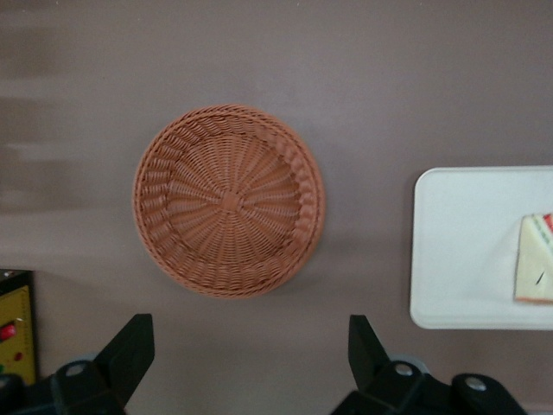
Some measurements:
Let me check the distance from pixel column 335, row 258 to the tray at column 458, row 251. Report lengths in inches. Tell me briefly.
Straight line: 7.9 inches.
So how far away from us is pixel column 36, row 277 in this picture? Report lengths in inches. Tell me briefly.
Around 23.5 inches.
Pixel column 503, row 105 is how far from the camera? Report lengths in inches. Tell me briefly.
Depth: 20.2 inches.
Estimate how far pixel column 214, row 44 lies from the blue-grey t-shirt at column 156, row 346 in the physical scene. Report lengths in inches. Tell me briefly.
There isn't a blue-grey t-shirt in this view.
